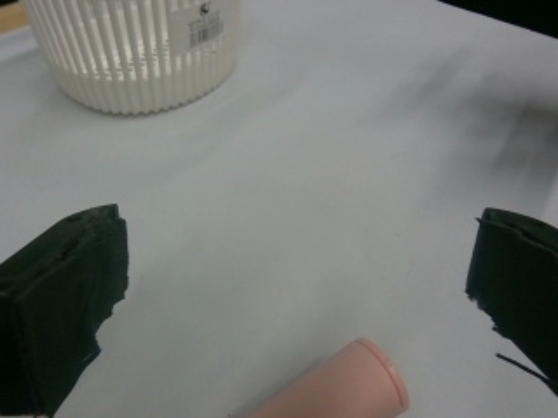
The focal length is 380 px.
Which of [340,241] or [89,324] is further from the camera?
[340,241]

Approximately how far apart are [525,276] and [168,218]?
181mm

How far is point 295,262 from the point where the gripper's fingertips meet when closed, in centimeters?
9.7

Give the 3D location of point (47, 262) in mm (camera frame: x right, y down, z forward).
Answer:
(-40, 9, 63)

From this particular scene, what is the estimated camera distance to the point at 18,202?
0.696 feet

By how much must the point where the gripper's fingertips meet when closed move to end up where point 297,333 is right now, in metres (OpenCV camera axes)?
(0.004, 0.053, 0.069)

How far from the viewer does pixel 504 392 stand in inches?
6.96

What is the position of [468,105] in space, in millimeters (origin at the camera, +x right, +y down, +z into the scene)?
(159, -87, 324)

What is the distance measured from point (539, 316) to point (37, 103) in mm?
316

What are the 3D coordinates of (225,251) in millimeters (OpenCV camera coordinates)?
(-29, 24, 207)

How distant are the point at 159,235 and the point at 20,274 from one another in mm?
152

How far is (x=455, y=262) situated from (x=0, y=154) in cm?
28.9

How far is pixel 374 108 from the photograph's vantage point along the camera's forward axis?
30.7cm

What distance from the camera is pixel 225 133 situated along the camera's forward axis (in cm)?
26.9

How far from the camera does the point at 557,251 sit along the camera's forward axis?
71 millimetres

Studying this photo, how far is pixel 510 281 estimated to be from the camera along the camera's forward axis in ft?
0.260

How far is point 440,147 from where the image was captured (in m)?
0.285

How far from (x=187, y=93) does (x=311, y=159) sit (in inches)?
4.10

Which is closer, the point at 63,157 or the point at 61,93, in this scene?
the point at 63,157

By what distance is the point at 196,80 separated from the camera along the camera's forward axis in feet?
0.899

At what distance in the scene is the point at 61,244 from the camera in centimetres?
6.8

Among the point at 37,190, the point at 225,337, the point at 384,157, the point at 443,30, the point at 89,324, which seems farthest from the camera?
the point at 443,30

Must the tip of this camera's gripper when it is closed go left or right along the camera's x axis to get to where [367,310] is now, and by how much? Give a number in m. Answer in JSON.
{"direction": "right", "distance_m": 0.040}

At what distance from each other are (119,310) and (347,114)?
216mm

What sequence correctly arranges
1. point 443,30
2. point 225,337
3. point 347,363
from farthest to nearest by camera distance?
point 443,30
point 225,337
point 347,363

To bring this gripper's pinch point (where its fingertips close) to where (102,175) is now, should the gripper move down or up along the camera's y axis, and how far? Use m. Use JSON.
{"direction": "up", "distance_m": 0.029}

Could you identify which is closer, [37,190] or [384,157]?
[37,190]
